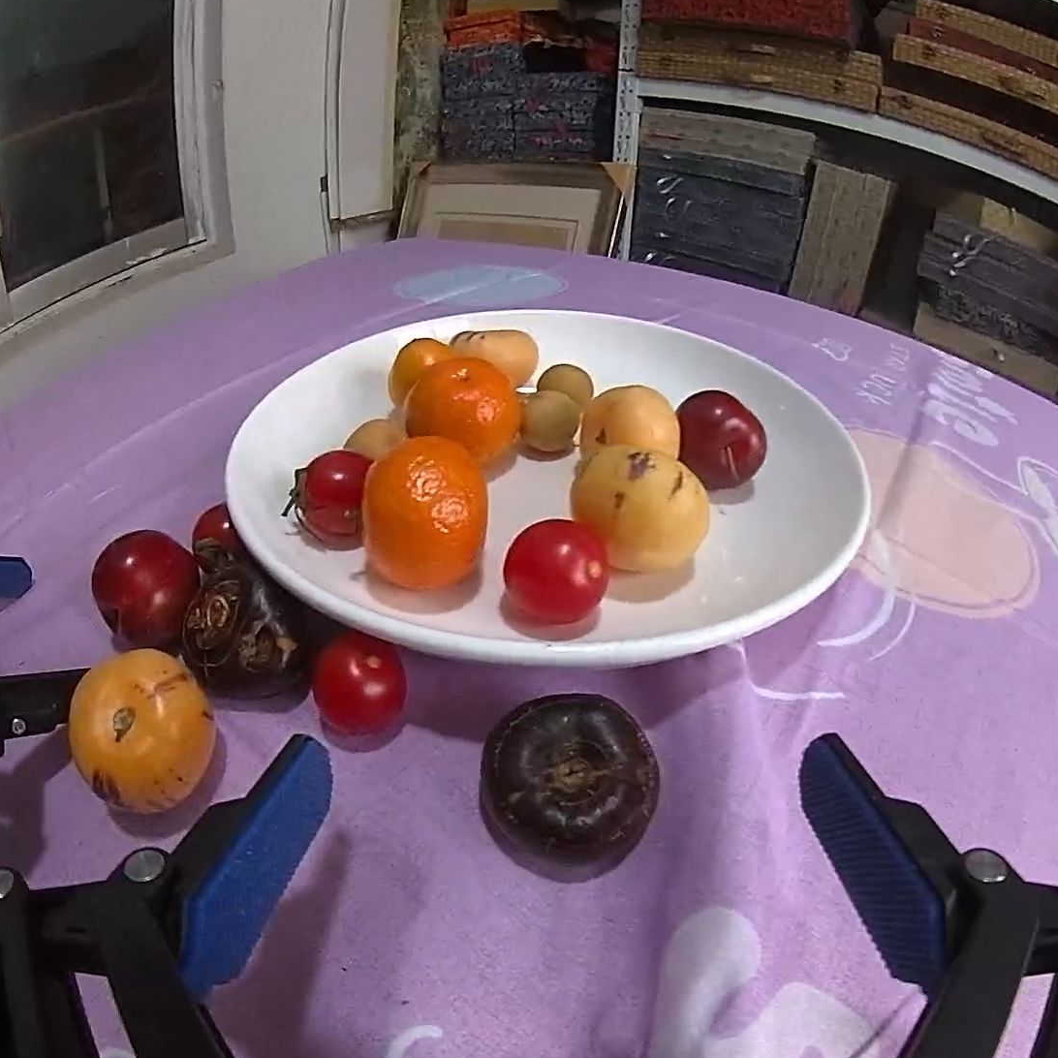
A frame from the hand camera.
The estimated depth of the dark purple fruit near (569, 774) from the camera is 13.1 cm.
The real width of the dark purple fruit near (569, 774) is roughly 4.2 cm.
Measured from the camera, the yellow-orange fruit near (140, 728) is 11.7 cm away.
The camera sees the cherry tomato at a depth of 14.8 cm.
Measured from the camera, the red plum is 15.8 cm away.
